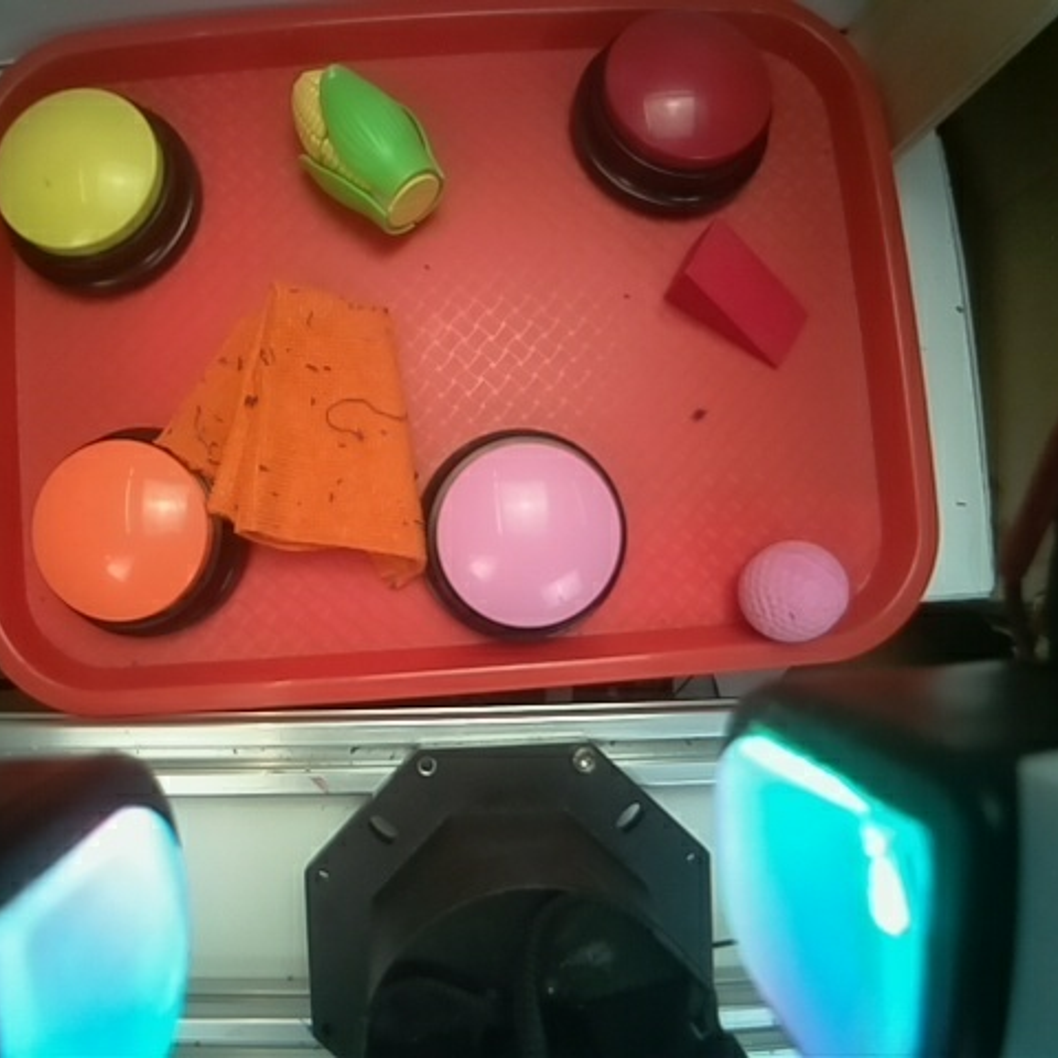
If a finger tracing straight across the picture must touch the red button @ (679,102) before the toy corn, does it start from the right or left?
[A] left [B] right
B

Wiping the photo from its right edge toward its left edge, which gets reached sooner, the yellow button @ (87,177) or the red button @ (679,102)?
[A] the yellow button [B] the red button
B

Turn the picture a quarter turn clockwise: would the pink button @ (525,532) be above or below the yellow button @ (87,177)?
[A] above [B] below
B

If the photo is rotated 180 degrees, on which side of the orange button @ (124,532) does the toy corn appear, left or right?
[A] left [B] right
A

If this image were projected onto a see-through screen, is the orange button @ (124,532) on the left or right for viewers behind the screen?
[A] left [B] right
B

Rotate this image 180 degrees: would the toy corn then appear lower than the pink button @ (525,532)?
[A] no [B] yes
B

